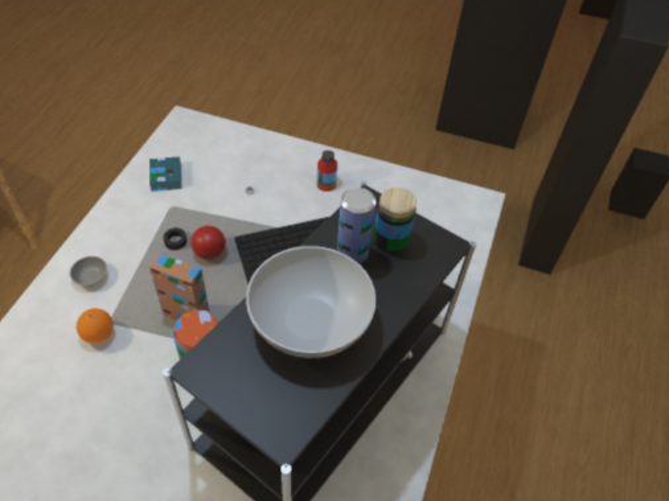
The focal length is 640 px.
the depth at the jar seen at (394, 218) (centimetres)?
102.4
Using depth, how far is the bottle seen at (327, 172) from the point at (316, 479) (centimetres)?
70.9
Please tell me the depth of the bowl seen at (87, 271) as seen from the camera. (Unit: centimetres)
137.6
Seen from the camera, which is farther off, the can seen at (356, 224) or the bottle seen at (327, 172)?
bottle
